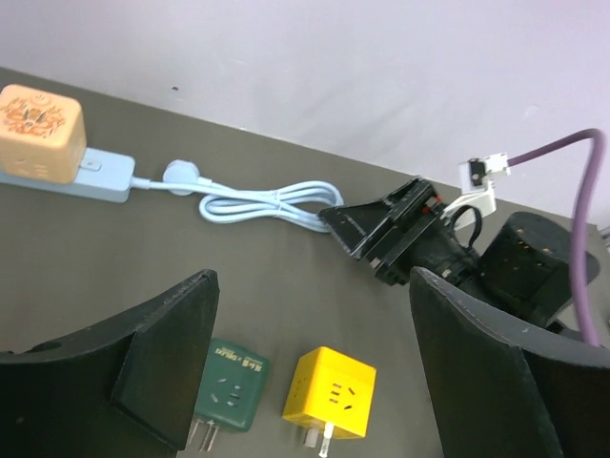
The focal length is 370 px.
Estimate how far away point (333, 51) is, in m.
0.40
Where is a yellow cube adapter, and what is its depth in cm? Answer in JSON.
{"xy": [329, 400], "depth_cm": 31.0}
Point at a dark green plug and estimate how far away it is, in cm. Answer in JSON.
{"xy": [233, 379], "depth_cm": 29.0}
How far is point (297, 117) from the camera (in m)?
0.48
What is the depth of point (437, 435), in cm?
39.6
